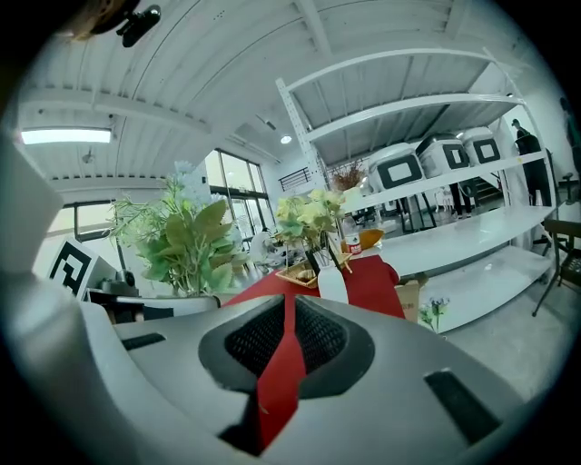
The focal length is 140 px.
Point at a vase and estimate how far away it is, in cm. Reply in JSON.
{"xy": [333, 282], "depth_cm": 28.3}
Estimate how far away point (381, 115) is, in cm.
49.9
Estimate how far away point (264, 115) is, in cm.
382.1
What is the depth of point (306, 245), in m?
0.389
